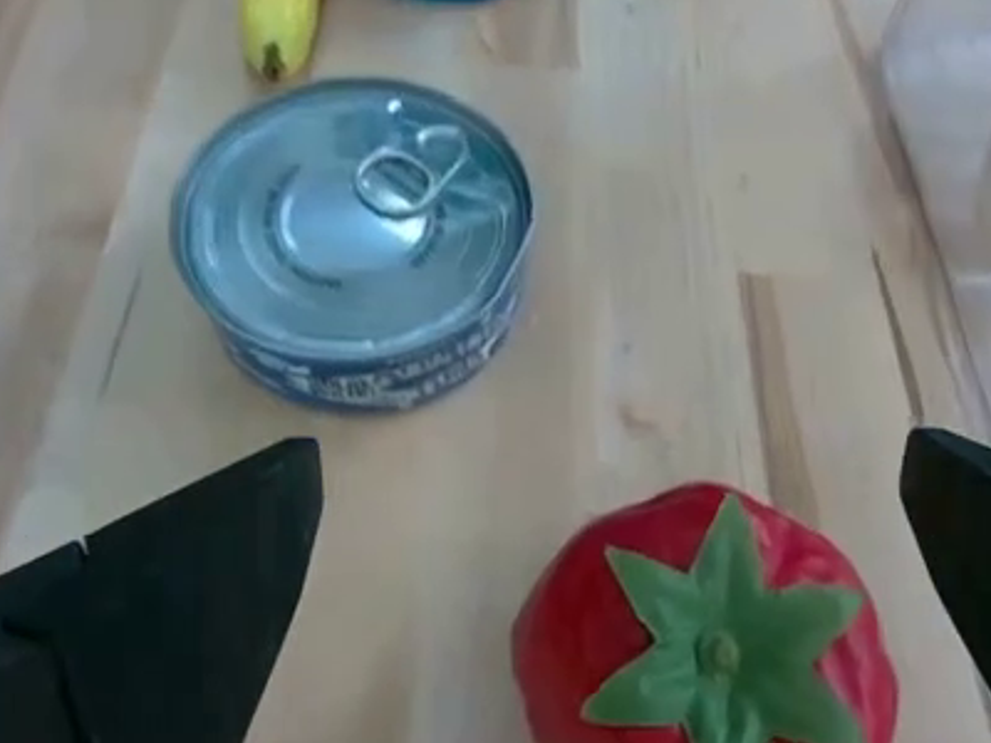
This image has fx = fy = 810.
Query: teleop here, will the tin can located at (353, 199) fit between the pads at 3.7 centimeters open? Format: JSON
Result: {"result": false}
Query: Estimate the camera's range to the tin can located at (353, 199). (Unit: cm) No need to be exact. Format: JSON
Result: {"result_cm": 20}
